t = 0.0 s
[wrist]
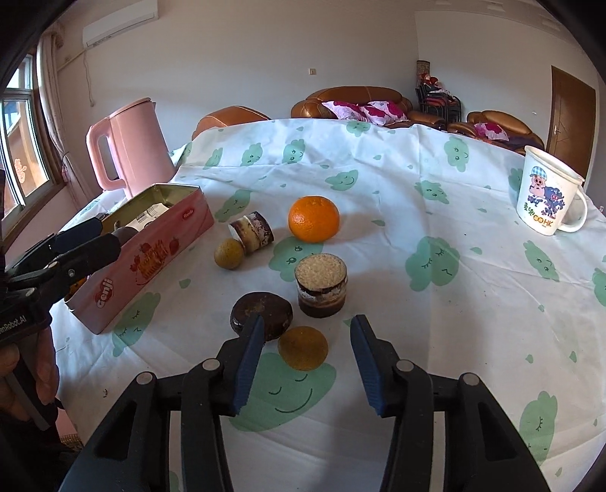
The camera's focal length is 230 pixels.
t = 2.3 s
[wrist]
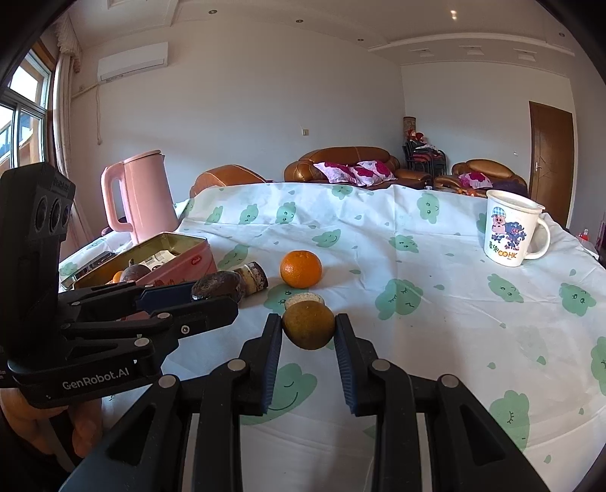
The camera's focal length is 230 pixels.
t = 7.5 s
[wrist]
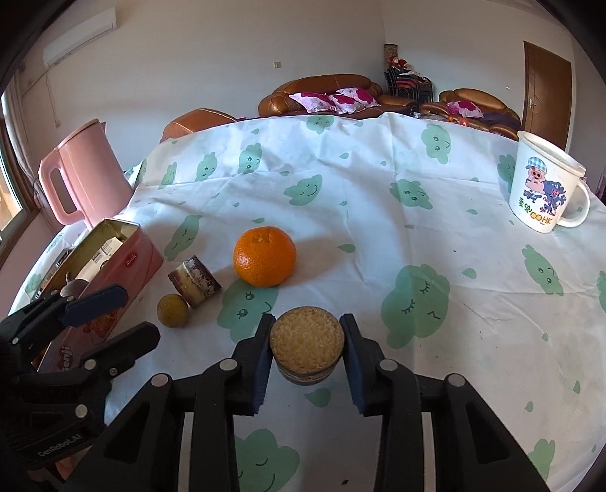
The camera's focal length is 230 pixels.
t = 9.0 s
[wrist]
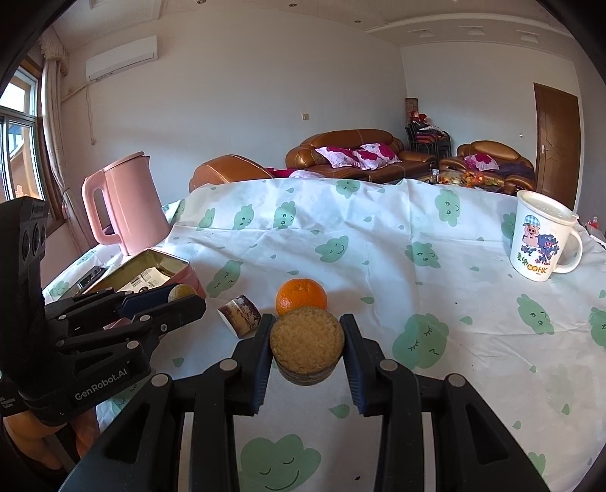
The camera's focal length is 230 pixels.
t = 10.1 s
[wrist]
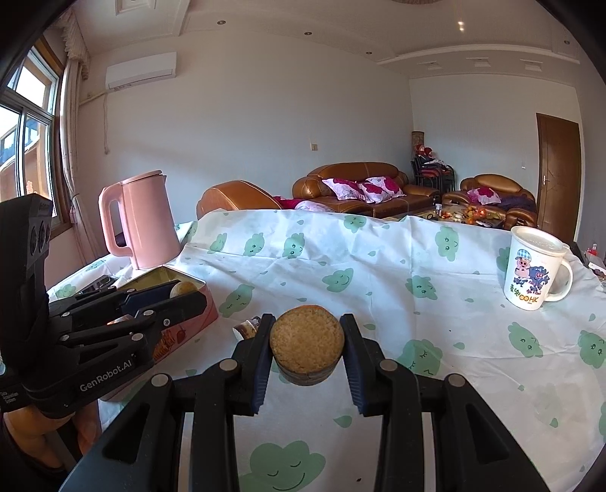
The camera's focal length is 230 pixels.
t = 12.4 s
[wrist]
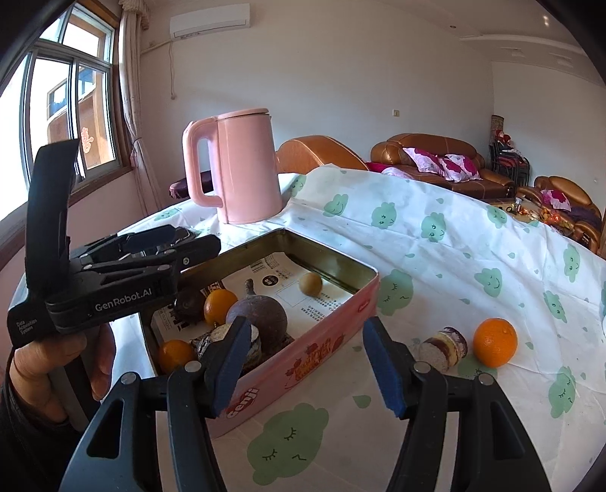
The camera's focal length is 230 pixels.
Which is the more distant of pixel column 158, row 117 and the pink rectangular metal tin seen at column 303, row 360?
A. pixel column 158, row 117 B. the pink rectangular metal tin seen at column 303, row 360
A. pixel column 158, row 117

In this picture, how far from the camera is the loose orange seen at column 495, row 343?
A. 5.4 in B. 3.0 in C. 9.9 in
A. 5.4 in

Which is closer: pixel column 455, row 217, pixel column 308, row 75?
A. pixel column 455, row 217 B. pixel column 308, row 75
A. pixel column 455, row 217

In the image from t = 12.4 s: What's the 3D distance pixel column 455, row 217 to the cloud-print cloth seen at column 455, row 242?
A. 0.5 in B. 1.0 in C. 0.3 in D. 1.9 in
D. 1.9 in

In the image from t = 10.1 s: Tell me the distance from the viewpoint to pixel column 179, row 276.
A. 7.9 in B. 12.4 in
B. 12.4 in

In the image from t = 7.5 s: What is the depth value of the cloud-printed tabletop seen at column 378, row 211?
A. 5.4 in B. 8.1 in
B. 8.1 in

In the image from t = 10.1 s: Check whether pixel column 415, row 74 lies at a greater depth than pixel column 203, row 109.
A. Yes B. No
A. Yes

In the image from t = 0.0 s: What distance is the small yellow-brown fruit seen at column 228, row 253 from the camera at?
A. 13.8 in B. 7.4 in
B. 7.4 in

